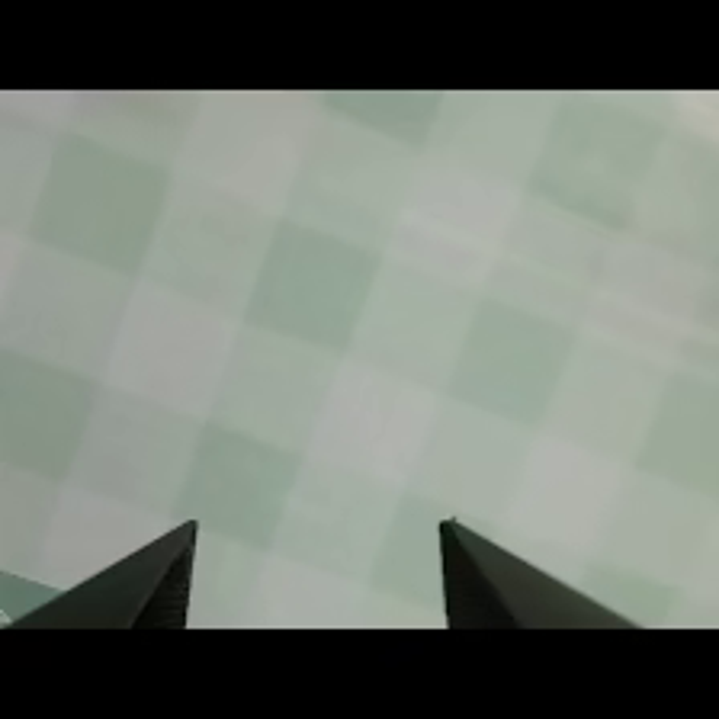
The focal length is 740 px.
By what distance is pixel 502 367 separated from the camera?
0.283m

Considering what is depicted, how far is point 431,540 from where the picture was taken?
0.952 feet

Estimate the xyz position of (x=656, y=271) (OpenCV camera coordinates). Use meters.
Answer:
(0.131, -0.049, 0.281)

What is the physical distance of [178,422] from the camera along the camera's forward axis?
0.277m

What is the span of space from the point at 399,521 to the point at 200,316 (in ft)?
0.362

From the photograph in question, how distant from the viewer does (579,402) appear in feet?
0.940

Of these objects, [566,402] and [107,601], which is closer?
[107,601]

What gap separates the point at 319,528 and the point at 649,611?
0.458ft

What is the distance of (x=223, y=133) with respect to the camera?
26.5 centimetres

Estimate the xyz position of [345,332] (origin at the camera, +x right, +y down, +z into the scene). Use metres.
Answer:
(0.012, -0.025, 0.277)

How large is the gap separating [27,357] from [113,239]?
54 millimetres

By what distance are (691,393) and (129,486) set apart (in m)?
0.221

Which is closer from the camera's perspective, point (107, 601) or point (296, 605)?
point (107, 601)

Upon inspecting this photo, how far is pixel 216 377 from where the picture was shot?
27.6 centimetres

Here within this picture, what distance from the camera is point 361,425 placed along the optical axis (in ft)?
0.926

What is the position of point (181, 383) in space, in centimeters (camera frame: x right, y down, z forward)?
(-4.9, -0.6, 27.6)

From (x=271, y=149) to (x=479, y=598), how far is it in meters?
0.178

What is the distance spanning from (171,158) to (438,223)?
3.93 inches

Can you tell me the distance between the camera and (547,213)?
276 millimetres

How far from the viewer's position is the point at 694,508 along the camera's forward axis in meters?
0.295
